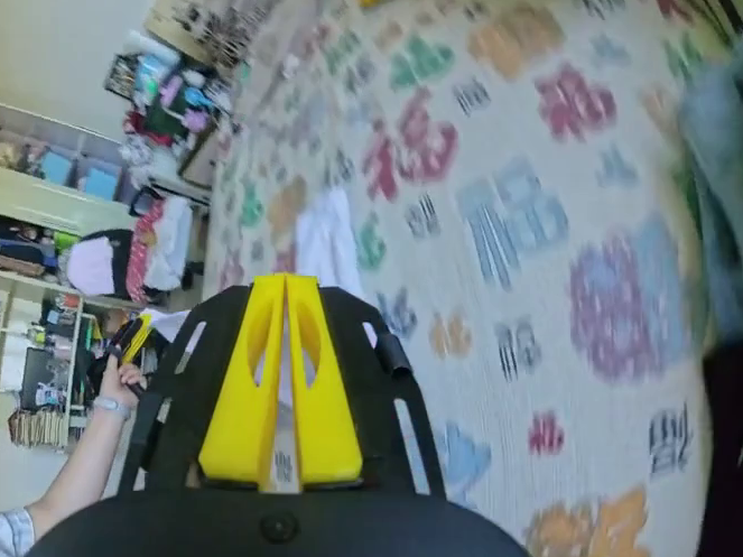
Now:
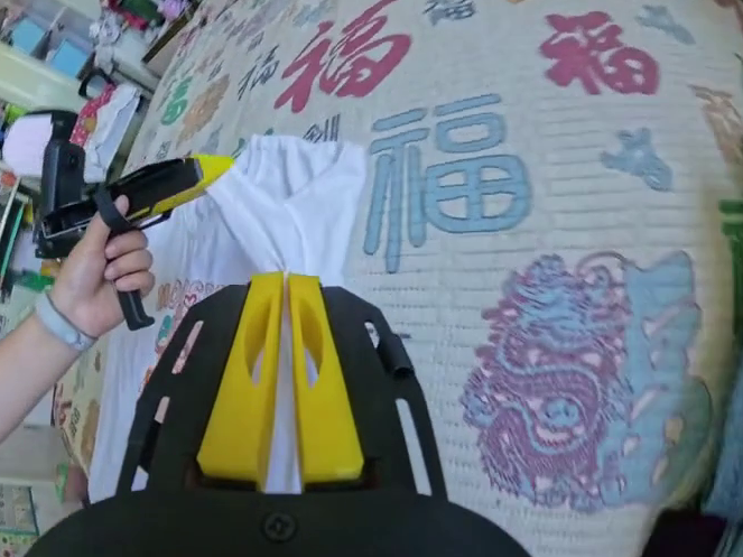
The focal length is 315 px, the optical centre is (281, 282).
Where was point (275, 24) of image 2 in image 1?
[327, 125]
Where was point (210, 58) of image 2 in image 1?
[266, 163]
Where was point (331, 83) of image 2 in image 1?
[409, 172]
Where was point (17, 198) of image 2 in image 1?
[84, 317]
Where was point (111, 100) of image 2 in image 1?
[164, 213]
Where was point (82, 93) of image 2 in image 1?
[132, 212]
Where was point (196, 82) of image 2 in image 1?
[263, 185]
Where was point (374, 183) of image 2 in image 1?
[474, 238]
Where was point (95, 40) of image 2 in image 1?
[128, 163]
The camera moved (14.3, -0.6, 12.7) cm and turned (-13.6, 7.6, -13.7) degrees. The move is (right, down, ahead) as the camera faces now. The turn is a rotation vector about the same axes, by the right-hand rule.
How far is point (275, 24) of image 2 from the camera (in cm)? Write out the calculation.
Match in image 1: (327, 125)
Lens distortion: too large to triangulate
Depth by eye ≈ 50.6 cm
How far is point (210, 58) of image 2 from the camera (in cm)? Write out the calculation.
Match in image 1: (266, 163)
Lens distortion: too large to triangulate
Depth by eye ≈ 70.1 cm
